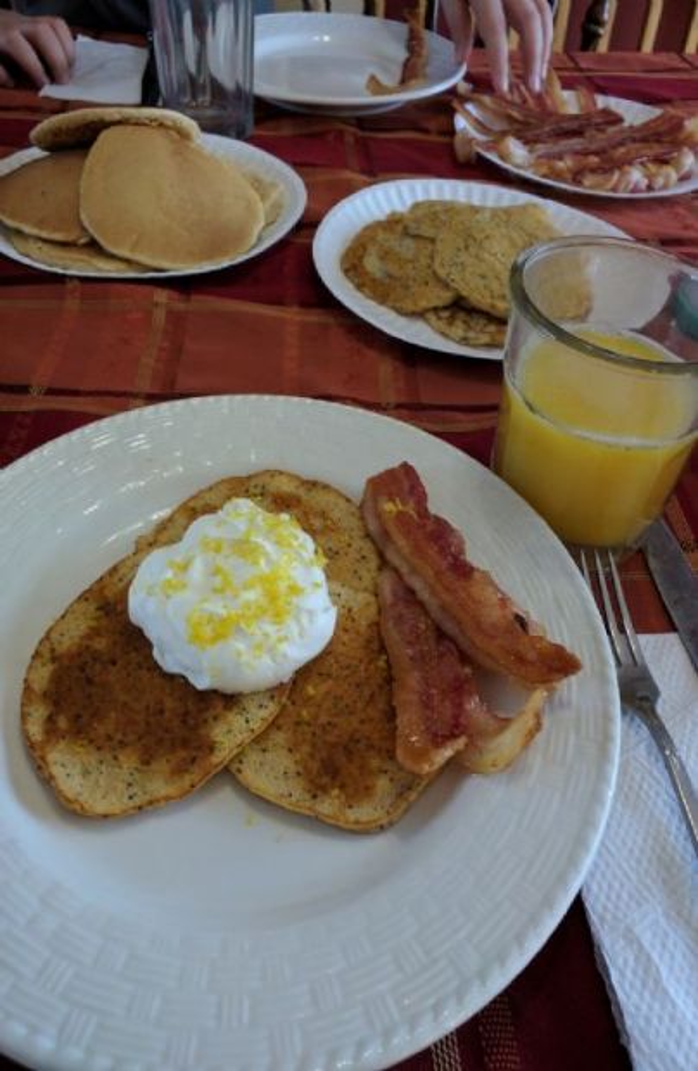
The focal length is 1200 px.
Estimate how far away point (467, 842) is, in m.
0.413
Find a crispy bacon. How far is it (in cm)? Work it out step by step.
Position in the image: (456, 583)
Edge pixels: (367, 482), (546, 684)
Span in the image = √((546 - 367)² + (684 - 482)²) = 270 px
Real span ≈ 10.5 cm
Depth = focal length × real span / span in the image = 1200 × 10.5 / 270 = 46.7 cm
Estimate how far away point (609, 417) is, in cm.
49.4
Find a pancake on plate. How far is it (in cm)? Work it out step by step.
Position in the image: (142, 703)
Edge pixels: (52, 786), (329, 489)
Span in the image = √((329 - 52)² + (786 - 489)²) = 406 px
Real span ≈ 15.1 cm
Depth = focal length × real span / span in the image = 1200 × 15.1 / 406 = 44.6 cm
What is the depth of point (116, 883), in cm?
41.0
